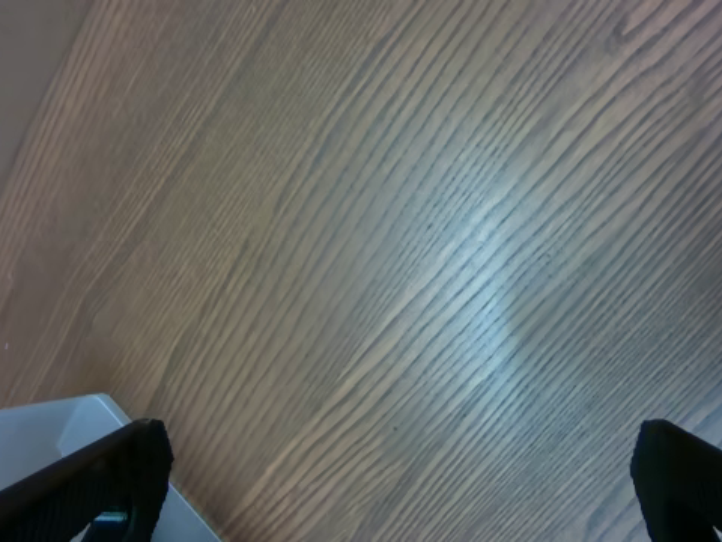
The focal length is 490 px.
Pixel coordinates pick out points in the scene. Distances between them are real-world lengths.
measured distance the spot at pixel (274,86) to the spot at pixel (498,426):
27.5 cm
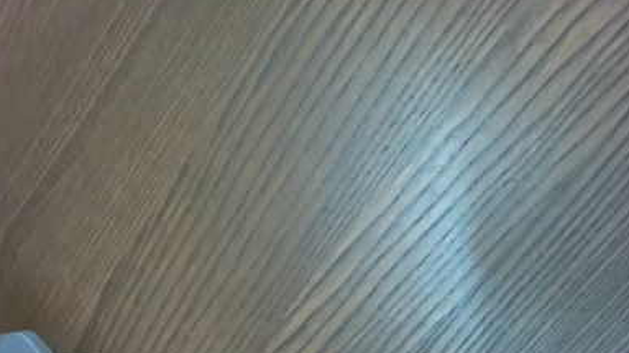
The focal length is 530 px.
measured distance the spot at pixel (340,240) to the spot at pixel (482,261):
8.3 cm
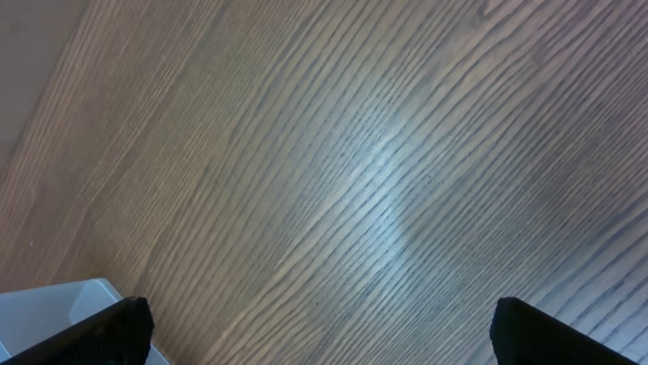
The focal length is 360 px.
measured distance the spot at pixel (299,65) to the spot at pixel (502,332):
28.0 cm
